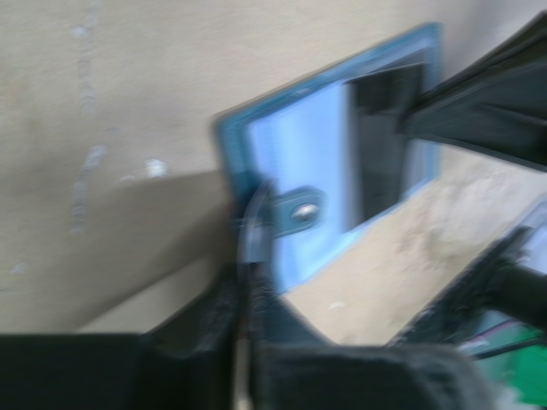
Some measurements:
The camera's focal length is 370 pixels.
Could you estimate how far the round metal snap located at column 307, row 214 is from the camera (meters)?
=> Depth: 0.177 m.
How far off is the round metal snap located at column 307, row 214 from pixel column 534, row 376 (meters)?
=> That's roughly 0.878 m.
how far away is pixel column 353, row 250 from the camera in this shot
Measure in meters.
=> Somewhere near 0.239 m.
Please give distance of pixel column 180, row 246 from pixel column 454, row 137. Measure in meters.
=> Just about 0.157 m.
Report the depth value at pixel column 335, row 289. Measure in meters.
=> 0.239 m from the camera.
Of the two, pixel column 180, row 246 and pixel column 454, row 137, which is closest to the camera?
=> Pixel column 180, row 246 sits closer.
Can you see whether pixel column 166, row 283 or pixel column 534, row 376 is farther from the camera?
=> Pixel column 534, row 376 is deeper.
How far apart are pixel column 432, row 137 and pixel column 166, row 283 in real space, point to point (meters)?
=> Roughly 0.159 m.
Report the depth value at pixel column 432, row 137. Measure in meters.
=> That's 0.205 m.
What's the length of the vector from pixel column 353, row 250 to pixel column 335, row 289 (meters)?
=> Roughly 0.028 m.
